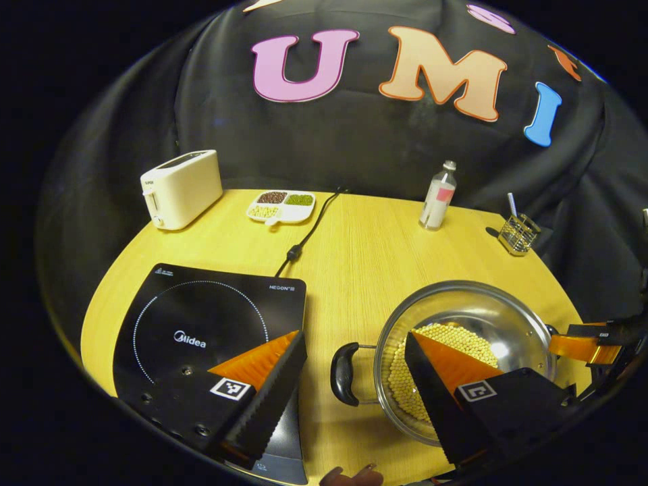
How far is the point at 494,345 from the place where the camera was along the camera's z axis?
19.9 cm

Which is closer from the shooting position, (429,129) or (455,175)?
(429,129)

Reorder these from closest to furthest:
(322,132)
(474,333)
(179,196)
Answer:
(474,333)
(179,196)
(322,132)

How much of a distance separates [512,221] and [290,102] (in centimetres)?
69.9

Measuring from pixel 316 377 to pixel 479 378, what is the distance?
0.197m

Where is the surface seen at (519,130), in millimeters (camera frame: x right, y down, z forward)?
(550, -395, 347)

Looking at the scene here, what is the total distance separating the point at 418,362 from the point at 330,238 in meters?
0.351

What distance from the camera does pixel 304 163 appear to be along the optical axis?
1.947 ft

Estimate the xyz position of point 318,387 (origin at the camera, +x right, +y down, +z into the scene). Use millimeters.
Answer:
(-14, 188, 197)

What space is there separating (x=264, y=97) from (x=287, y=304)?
1.975 ft

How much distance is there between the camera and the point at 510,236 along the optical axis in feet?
1.325

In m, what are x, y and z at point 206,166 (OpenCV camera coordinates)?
(-0.320, -0.226, 0.478)

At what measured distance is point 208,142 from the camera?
0.579m

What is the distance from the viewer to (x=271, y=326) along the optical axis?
0.694 feet

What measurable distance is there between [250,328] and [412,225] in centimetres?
44.0

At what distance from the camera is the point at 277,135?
54.6 cm

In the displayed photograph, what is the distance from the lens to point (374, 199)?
0.599 meters

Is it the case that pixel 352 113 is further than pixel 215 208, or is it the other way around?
pixel 215 208

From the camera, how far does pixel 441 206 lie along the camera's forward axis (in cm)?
43.2

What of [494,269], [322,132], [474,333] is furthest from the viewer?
[322,132]

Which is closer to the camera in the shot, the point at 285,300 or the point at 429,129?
the point at 285,300

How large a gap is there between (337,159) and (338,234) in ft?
0.899

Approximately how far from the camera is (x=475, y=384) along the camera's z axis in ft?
0.183
